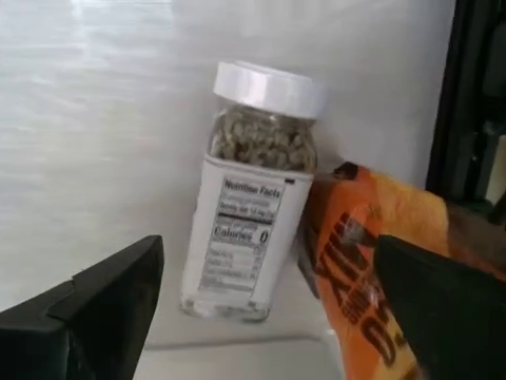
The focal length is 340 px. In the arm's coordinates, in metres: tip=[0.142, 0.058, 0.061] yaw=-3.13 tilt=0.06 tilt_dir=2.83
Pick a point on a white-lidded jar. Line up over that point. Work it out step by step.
White-lidded jar: pixel (251, 232)
Going straight down, the gripper lands at: (262, 217)
Error right in the picture: about -0.004 m
Error up in the picture: about -0.006 m
Picture right, in the arm's axes = (cos(yaw), sin(yaw)) = (cos(-3.13), sin(-3.13)) = (-1.000, -0.012)
Picture up, in the arm's axes = (-sin(yaw), cos(yaw)) = (0.012, -1.000)
Move = error right * picture right + error up * picture up = -0.004 * (-1.000, -0.012) + (-0.006) * (0.012, -1.000) = (0.004, 0.006) m
New position = tip + move = (0.142, 0.058) + (0.004, 0.006) = (0.146, 0.064) m
Distance to move = sqrt(0.004^2 + 0.006^2) = 0.007 m
Lined up already (within 0.02 m)? 0.007 < 0.02, so yes
